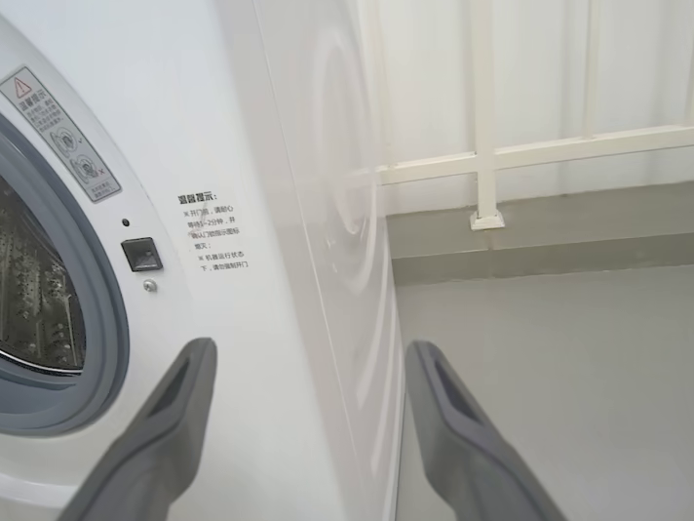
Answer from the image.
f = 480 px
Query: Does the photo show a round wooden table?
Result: No.
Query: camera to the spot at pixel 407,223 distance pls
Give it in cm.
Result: 116.9 centimetres.
